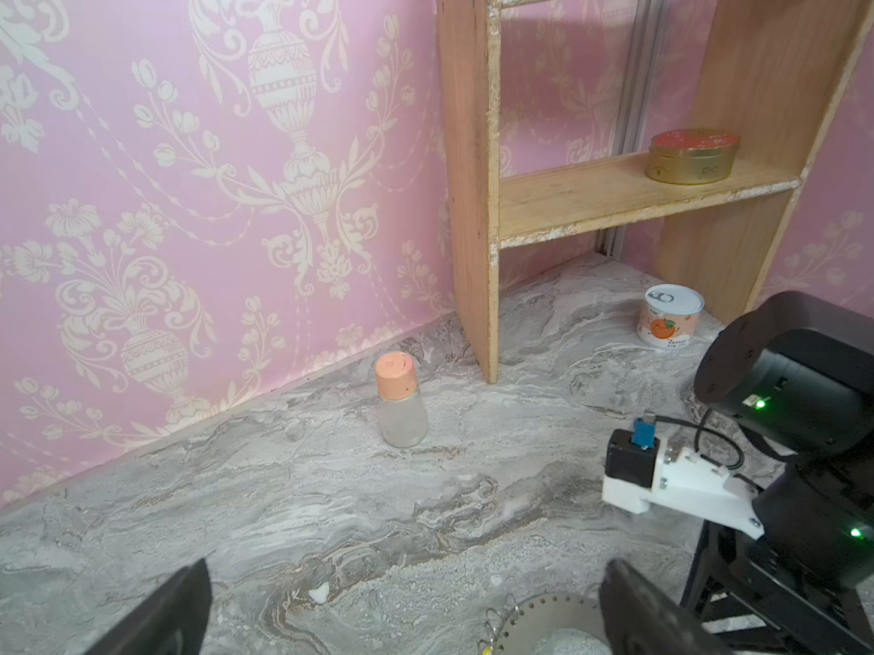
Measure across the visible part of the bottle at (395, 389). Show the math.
Actual size ≈ 12.3 cm
Edges: (387, 353), (409, 447)
Apparent size = √((409 − 387)² + (447 − 353)²) = 97 px
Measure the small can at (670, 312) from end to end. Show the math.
Actual size ≈ 9.2 cm
Edges: (663, 347), (677, 285)
Apparent size = √((677 − 663)² + (347 − 285)²) = 64 px
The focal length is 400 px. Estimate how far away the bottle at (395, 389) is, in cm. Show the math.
Depth = focal length × actual size ÷ apparent size = 400 × 12.3 ÷ 97 = 50.7 cm
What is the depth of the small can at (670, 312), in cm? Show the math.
Depth = focal length × actual size ÷ apparent size = 400 × 9.2 ÷ 64 = 57.5 cm
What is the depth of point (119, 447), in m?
0.616
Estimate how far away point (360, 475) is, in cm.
51.5
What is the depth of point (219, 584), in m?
0.434
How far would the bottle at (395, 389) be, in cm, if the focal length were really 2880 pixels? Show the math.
Depth = focal length × actual size ÷ apparent size = 2880 × 12.3 ÷ 97 = 365.2 cm
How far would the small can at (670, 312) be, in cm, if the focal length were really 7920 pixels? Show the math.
Depth = focal length × actual size ÷ apparent size = 7920 × 9.2 ÷ 64 = 1138.5 cm
